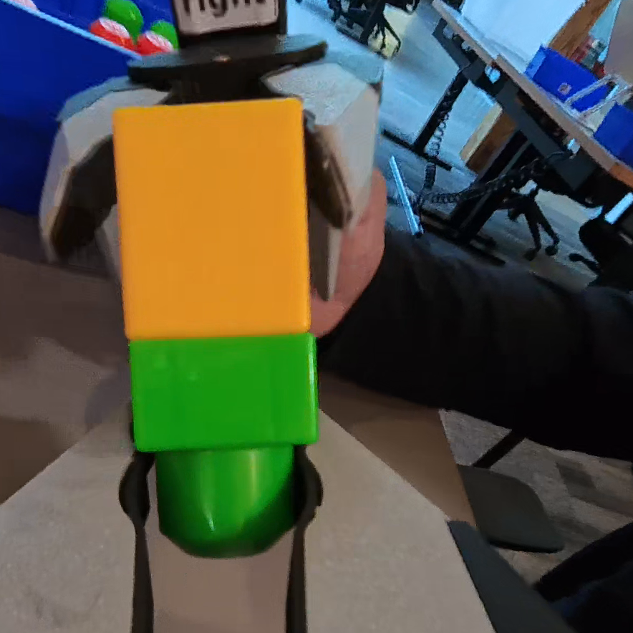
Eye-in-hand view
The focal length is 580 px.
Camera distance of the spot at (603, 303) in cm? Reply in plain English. The spot at (603, 303) has a depth from the camera of 43.4 centimetres.
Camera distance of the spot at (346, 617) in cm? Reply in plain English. The spot at (346, 617) has a depth from the camera of 7.1 centimetres.
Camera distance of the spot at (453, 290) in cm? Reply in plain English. The spot at (453, 290) has a depth from the camera of 37.3 centimetres.
